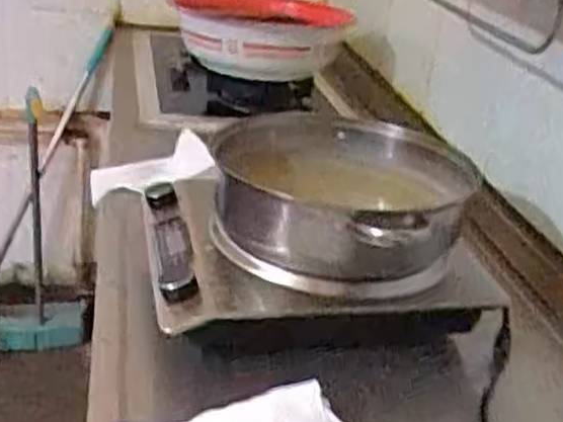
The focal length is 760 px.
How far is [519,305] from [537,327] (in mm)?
31

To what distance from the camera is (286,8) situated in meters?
1.502

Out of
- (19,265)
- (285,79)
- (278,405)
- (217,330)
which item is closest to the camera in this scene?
(278,405)

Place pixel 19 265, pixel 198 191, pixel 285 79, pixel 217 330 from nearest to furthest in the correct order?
pixel 217 330 < pixel 198 191 < pixel 285 79 < pixel 19 265

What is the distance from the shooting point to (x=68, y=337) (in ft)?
6.625

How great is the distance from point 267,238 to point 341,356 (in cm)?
16.5

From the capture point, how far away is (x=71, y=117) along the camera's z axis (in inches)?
83.73

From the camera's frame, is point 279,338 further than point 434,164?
No

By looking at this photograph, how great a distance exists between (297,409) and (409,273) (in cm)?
21.6

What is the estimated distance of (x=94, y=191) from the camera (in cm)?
122.5

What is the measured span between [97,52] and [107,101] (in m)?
0.127

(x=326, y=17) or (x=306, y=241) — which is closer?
(x=306, y=241)

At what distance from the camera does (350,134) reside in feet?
3.462

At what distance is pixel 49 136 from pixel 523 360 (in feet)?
5.633

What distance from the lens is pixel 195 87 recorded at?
1.867m

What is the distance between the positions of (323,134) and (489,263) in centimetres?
29.4

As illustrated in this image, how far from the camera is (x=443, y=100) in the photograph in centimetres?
120.1

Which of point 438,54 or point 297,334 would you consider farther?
point 438,54

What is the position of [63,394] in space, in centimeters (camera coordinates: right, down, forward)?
(-54.7, 46.0, 192.0)

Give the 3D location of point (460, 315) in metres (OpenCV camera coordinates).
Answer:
(0.199, 0.116, 0.837)

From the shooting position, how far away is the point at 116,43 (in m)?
1.809

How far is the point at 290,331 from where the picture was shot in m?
0.820

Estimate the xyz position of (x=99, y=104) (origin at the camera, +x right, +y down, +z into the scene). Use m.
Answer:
(-0.470, -0.275, 1.977)
